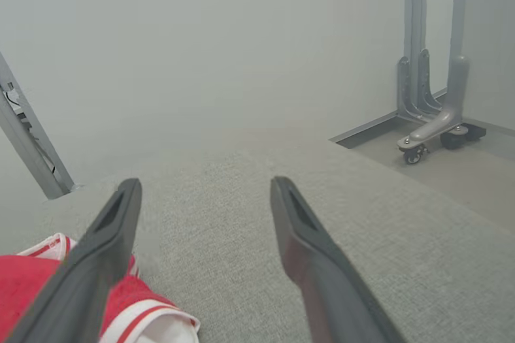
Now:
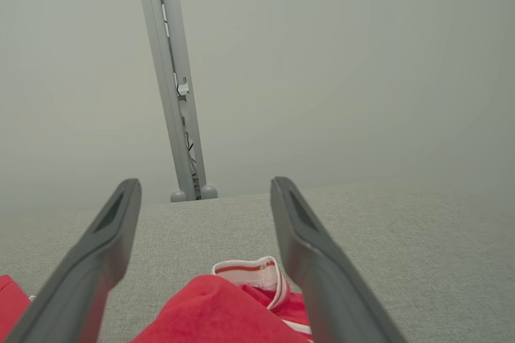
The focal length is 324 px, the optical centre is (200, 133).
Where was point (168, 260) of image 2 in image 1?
out of view
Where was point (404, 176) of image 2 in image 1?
[246, 121]
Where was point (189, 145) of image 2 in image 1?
[40, 151]
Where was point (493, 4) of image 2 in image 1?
out of view
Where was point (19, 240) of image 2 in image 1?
out of view
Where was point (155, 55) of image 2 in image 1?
out of view
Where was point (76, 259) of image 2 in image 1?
on the gripper
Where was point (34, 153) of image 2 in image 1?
out of view
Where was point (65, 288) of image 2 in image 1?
on the gripper
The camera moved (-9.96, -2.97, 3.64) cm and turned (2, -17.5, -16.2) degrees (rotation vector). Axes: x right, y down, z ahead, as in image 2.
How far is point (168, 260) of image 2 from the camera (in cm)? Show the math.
Same point in image 1: out of view, so can't triangulate
Estimated depth ≈ 33.2 cm
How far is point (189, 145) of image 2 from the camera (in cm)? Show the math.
Same point in image 1: (40, 151)
Lens distortion: small
Corrected for the turn = (40, 151) rotated by (-2, 17.5, 16.2) degrees = (148, 132)
Disparity in x = 148 − 189 = -41 px
Pixels from centre = 148 − 200 = -52 px
Depth = (focal length × move right − pixels from centre × move ahead) ÷ disparity = (324 × (-9.96) − (-52) × 3.64) ÷ (-41) = (-3227.04 − (-189.28)) ÷ (-41) = -3037.76 ÷ (-41) = 74.1 cm
